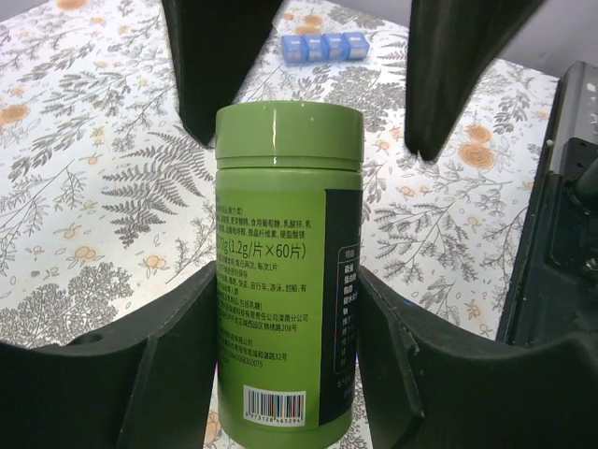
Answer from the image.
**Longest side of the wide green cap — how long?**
Around 44 millimeters, longest side.

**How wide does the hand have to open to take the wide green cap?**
That'd be about 17 millimeters.

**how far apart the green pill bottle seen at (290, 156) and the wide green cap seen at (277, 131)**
I get 8 millimeters.

